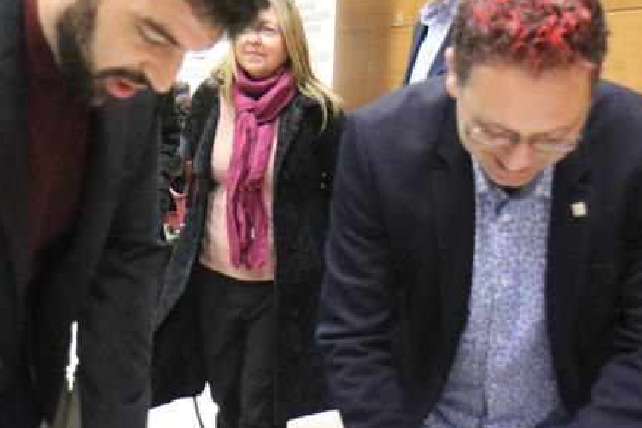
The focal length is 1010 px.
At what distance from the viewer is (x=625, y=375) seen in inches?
48.9

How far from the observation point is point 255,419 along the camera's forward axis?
2838 millimetres

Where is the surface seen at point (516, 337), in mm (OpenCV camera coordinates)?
(243, 155, 1274)

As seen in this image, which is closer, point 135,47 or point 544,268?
point 135,47

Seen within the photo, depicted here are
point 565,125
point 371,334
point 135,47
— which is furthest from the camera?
point 371,334

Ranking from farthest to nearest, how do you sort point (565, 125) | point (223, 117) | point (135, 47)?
point (223, 117)
point (565, 125)
point (135, 47)

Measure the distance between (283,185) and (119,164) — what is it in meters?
1.72

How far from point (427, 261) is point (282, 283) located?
1507 millimetres

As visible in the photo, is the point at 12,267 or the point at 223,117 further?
the point at 223,117

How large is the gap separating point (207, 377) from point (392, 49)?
2313mm

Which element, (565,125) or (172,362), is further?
(172,362)

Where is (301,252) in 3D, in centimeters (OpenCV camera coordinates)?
(-6, 11, 277)

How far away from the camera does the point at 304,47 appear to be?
2899mm

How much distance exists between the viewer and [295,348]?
9.25ft

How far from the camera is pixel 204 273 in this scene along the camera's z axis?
2.88 meters

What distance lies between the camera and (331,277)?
1.34 m

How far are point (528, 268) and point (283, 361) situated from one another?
163cm

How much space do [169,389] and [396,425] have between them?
1.77 m

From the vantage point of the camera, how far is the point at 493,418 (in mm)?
1315

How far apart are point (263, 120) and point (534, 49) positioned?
5.93 feet

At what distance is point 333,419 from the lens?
165 inches

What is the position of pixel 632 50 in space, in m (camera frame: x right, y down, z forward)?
(0.89, -0.47, 2.97)

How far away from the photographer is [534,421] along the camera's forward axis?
1.32 metres
